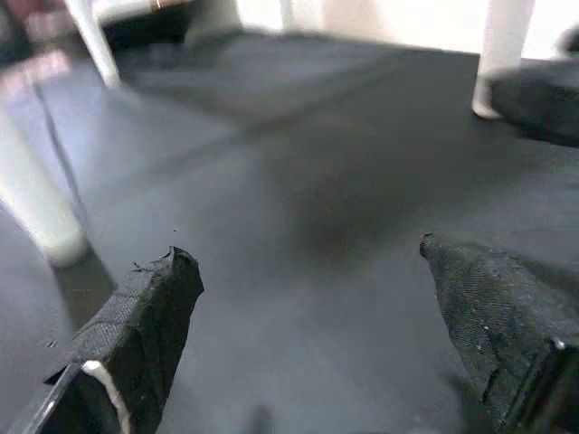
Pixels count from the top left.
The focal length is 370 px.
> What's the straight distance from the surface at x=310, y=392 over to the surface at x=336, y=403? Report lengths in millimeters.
Estimated: 12 millimeters.
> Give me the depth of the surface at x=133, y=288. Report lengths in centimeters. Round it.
Depth: 8 centimeters.
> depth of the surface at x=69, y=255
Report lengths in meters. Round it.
0.27 meters from the camera.
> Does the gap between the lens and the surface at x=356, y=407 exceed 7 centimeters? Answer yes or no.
Yes.
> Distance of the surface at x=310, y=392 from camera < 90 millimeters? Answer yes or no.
No.
